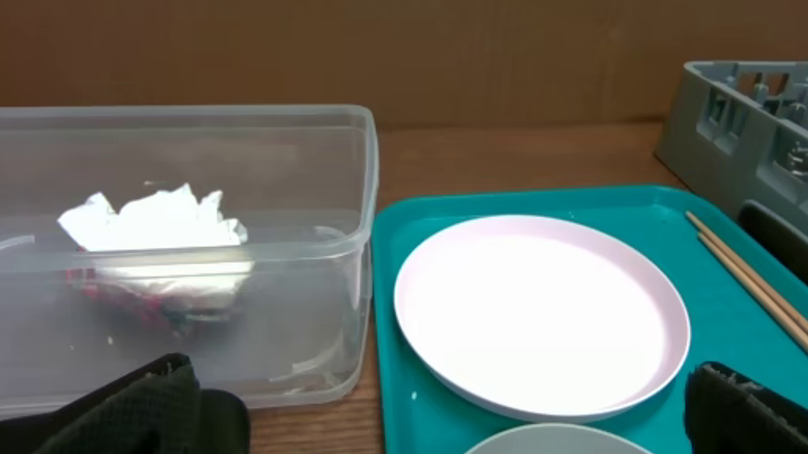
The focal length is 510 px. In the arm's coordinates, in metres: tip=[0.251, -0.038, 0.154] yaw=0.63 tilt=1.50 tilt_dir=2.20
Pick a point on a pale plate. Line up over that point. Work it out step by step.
Pale plate: pixel (543, 313)
Going straight down, the gripper lands: below the picture
Gap right in the picture ~ 0.073 m
Gap up in the picture ~ 0.195 m
Picture right, in the arm's axes = (cos(yaw), sin(yaw)) = (cos(0.63), sin(0.63)) = (0.808, 0.589)
Picture up, in the arm's axes = (-sin(yaw), cos(yaw)) = (-0.589, 0.808)
Move = gap right * picture right + gap up * picture up = 0.073 * (0.808, 0.589) + 0.195 * (-0.589, 0.808) = (-0.056, 0.201) m
Goal = tip + move = (0.251, -0.038) + (-0.056, 0.201) = (0.195, 0.163) m
Distance to move = sqrt((-0.056)**2 + 0.201**2) = 0.209 m
Lined up already (within 0.02 m)? 0.209 >= 0.02, so no
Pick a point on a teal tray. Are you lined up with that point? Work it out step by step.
Teal tray: pixel (437, 426)
Going straight down, the gripper lands: below the picture
Gap right in the picture ~ 0.004 m
Gap up in the picture ~ 0.109 m
Picture right, in the arm's axes = (cos(yaw), sin(yaw)) = (cos(0.63), sin(0.63)) = (0.808, 0.589)
Picture up, in the arm's axes = (-sin(yaw), cos(yaw)) = (-0.589, 0.808)
Move = gap right * picture right + gap up * picture up = 0.004 * (0.808, 0.589) + 0.109 * (-0.589, 0.808) = (-0.061, 0.090) m
Goal = tip + move = (0.251, -0.038) + (-0.061, 0.090) = (0.190, 0.052) m
Distance to move = sqrt((-0.061)**2 + 0.090**2) = 0.109 m
Lined up (within 0.02 m)? 0.109 >= 0.02, so no
